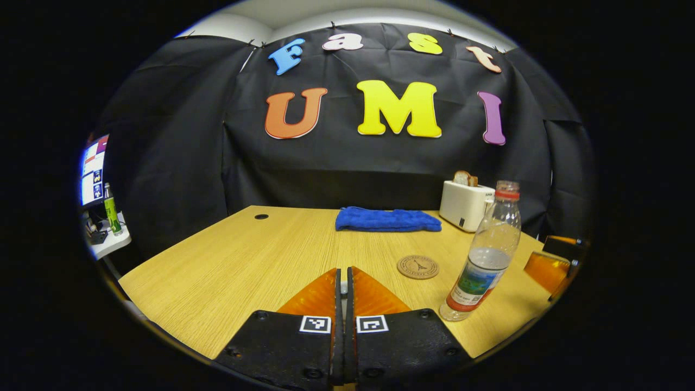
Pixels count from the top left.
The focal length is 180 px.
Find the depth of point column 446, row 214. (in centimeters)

I'd say 56.6 cm.

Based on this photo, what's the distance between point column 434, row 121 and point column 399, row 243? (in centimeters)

Roughly 55.3 cm.

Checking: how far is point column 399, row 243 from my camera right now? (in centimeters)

Around 43.2 cm.

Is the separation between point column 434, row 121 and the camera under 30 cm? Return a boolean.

false

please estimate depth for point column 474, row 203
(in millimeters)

Point column 474, row 203 sits about 417 mm away.

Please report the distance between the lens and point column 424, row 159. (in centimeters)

61.2 cm or so.

